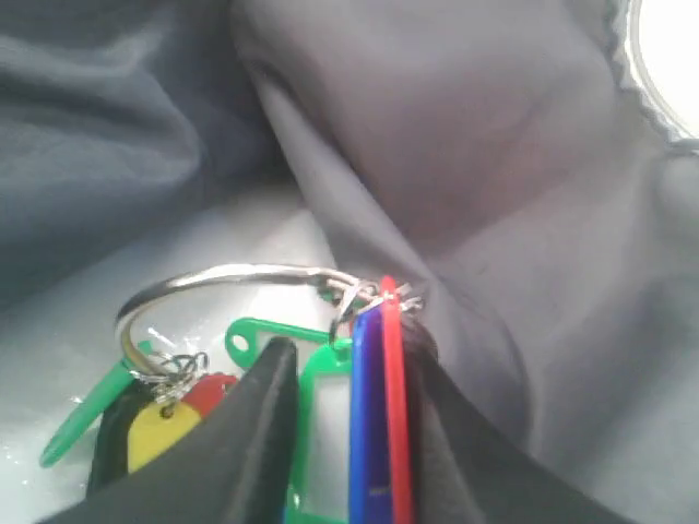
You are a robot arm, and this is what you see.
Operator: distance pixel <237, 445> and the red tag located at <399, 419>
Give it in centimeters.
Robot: Straight line: 2.8 centimetres.
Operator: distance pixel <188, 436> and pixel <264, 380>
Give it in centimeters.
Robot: Straight line: 1.9 centimetres.
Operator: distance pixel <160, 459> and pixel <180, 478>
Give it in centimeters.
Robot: Straight line: 0.7 centimetres.
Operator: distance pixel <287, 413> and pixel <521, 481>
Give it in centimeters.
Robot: Straight line: 4.7 centimetres.
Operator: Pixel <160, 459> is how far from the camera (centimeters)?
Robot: Depth: 7.2 centimetres.
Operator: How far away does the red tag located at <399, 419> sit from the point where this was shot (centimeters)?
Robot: About 9.0 centimetres.
